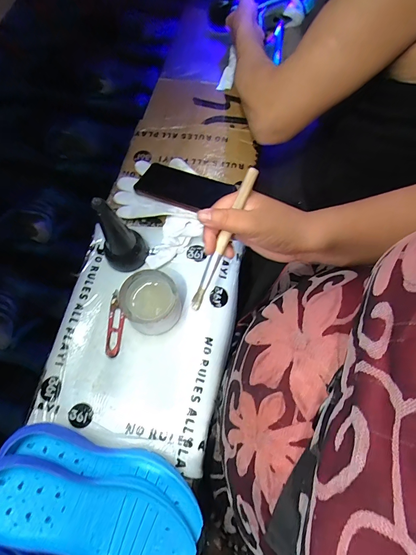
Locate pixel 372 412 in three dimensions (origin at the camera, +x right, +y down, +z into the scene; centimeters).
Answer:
(9.8, 8.1, 20.0)

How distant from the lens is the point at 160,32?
90.1cm

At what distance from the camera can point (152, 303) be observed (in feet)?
1.62

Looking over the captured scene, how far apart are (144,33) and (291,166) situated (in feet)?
1.82

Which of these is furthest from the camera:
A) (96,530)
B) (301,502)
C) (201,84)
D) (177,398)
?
(201,84)

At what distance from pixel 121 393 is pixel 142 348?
68 millimetres

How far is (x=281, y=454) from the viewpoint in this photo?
275 millimetres

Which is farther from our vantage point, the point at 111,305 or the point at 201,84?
the point at 201,84

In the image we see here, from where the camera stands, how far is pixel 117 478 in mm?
382

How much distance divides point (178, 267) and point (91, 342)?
0.583ft

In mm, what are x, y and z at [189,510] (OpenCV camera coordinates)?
(-21, 266, 381)

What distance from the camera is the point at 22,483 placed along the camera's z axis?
35.0 cm

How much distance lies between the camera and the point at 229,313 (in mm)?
518

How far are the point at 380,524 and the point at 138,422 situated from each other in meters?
0.34

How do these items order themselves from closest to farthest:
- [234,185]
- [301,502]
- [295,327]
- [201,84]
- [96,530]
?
[301,502] → [295,327] → [96,530] → [234,185] → [201,84]

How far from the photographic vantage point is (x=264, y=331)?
1.137 ft

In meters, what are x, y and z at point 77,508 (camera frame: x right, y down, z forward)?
(-0.140, 0.247, 0.357)

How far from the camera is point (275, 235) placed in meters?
0.33

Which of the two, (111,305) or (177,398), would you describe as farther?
(111,305)

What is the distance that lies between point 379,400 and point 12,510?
36.9 centimetres

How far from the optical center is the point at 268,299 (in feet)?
2.06

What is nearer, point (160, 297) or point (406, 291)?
point (406, 291)

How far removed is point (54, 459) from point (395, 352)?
382 mm
